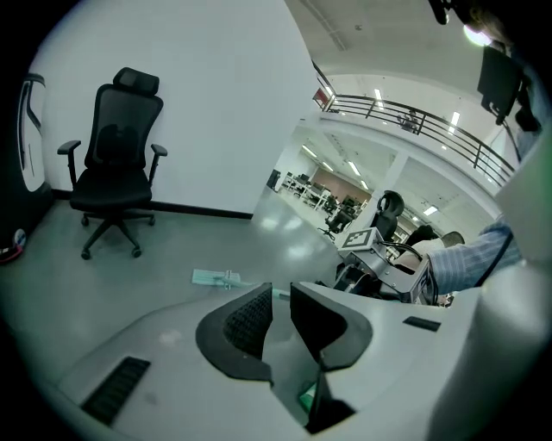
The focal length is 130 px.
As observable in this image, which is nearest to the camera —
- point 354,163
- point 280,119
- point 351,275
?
point 351,275

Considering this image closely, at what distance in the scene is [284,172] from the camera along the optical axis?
15.694 ft

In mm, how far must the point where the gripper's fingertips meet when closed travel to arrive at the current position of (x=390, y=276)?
161

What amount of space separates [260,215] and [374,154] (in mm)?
3308

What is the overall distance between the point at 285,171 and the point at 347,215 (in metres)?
2.82

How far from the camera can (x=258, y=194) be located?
172.0 cm

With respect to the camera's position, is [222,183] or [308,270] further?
[308,270]

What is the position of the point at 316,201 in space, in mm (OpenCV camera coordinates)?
(1777, -874, 5730)

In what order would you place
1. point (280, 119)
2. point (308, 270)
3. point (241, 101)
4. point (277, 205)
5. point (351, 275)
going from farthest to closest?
1. point (277, 205)
2. point (308, 270)
3. point (280, 119)
4. point (241, 101)
5. point (351, 275)

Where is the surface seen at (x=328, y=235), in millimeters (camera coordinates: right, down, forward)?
(1494, 454, 3702)

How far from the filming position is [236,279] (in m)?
0.96

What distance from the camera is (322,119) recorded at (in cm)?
294.0

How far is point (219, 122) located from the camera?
3.120 ft

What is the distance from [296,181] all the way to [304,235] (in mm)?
3860

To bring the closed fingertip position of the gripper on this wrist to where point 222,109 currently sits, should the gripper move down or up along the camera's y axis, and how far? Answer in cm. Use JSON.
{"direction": "up", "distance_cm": 102.9}

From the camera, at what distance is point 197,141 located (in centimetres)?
95.6

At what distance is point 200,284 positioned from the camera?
0.76 m

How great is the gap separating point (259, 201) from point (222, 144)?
1844mm

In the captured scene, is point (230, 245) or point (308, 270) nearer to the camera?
point (230, 245)

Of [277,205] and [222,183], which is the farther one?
[277,205]

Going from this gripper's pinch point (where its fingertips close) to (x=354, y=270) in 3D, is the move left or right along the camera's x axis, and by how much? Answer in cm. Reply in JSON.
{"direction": "right", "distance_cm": 12.1}

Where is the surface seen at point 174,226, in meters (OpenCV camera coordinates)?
(-0.969, 0.063, 1.038)

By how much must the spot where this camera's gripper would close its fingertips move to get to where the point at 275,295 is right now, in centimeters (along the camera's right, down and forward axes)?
(-1.4, 15.4, 21.7)

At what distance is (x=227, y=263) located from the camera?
104.9cm

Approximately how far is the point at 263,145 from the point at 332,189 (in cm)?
565.5

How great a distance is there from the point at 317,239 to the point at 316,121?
3171 mm

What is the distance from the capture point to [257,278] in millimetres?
1071
